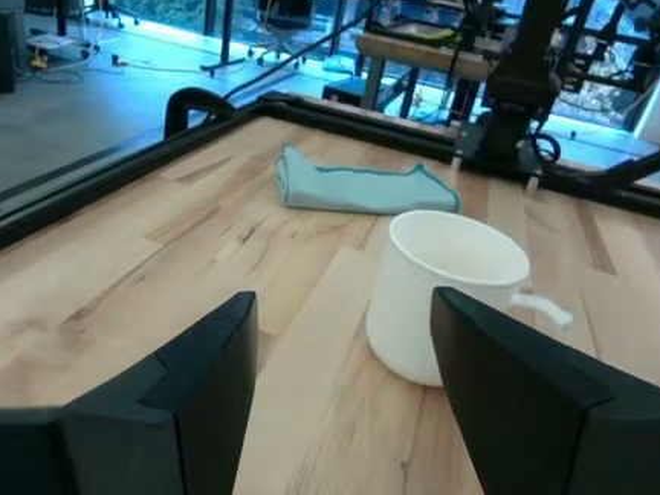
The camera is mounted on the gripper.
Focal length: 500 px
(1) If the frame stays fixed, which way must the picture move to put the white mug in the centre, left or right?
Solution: left
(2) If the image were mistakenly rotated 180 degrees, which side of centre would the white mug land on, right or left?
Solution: left
